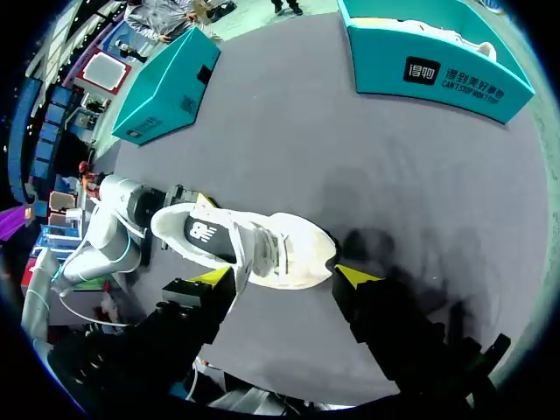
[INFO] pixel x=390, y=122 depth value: 0.24 m.
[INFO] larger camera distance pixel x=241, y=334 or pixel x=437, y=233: Pixel x=241, y=334.
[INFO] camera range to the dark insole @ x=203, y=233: 0.29 m.
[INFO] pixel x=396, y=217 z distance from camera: 0.23 m.
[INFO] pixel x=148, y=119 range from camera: 0.36 m.
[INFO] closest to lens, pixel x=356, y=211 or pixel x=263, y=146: Pixel x=356, y=211.
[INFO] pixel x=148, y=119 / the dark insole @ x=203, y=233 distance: 0.36 m.
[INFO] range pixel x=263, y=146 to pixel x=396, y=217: 0.25 m.
